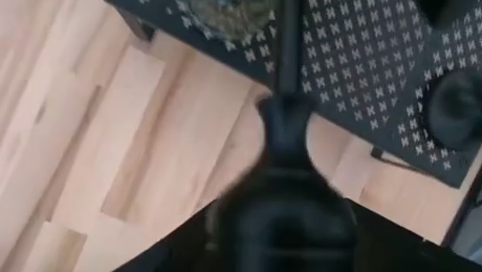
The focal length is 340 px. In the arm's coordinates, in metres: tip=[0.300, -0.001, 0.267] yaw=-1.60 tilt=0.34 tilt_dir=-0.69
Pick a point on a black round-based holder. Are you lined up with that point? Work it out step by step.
Black round-based holder: at (455, 106)
Spot straight below the gripper: (284, 215)
Gap right in the picture ≈ 0.183 m
Gap up in the picture ≈ 0.045 m
Picture right, in the arm's axes = (cos(yaw), sin(yaw)) = (cos(-1.60), sin(-1.60)) = (-0.029, -1.000)
Picture up, in the arm's axes = (-sin(yaw), cos(yaw)) = (1.000, -0.029)
Move = gap right × picture right + gap up × picture up = 0.183 × (-0.029, -1.000) + 0.045 × (1.000, -0.029) = (0.040, -0.184) m
New position = tip + move = (0.300, -0.001) + (0.040, -0.184) = (0.340, -0.185) m
Distance to move = √(0.040² + (-0.184)²) = 0.188 m
Lined up (within 0.02 m)? 0.188 ≥ 0.02, so no
